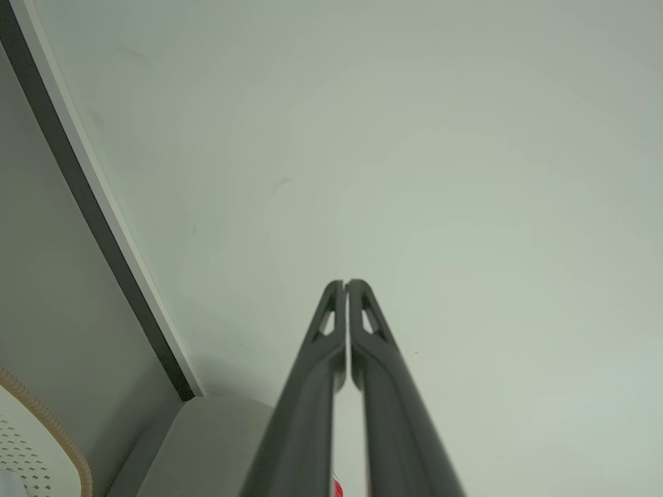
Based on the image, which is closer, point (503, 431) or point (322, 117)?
point (322, 117)

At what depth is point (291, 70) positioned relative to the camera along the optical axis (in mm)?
480

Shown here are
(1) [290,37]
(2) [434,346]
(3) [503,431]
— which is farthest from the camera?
(3) [503,431]

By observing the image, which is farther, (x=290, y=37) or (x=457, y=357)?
(x=457, y=357)

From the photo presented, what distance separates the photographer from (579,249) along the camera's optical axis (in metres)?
0.580

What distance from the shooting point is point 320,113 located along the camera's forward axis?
50.5 centimetres

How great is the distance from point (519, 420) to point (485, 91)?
2.585 ft

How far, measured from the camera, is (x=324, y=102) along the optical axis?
19.58 inches

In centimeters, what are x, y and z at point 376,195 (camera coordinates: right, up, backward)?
(7.5, 8.8, -56.0)

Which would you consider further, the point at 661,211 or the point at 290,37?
the point at 661,211

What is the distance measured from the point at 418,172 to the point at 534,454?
89.3 centimetres

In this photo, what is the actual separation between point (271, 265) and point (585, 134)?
0.555m

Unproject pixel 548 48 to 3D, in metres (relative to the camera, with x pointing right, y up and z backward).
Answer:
(0.292, 0.270, -0.445)

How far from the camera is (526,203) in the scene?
1.805ft

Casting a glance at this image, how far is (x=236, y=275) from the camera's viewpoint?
25.95 inches

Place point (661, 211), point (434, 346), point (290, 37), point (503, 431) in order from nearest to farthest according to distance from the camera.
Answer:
point (290, 37) → point (661, 211) → point (434, 346) → point (503, 431)

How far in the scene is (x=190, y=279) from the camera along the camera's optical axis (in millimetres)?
673

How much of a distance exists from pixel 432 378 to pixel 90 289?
734 millimetres

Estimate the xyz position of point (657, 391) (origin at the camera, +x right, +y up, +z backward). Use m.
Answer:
(0.758, -0.331, -0.719)

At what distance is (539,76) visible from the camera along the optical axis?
0.461 metres

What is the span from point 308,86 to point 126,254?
0.457 m

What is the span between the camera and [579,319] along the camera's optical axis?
2.139ft

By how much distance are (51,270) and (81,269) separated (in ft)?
0.193
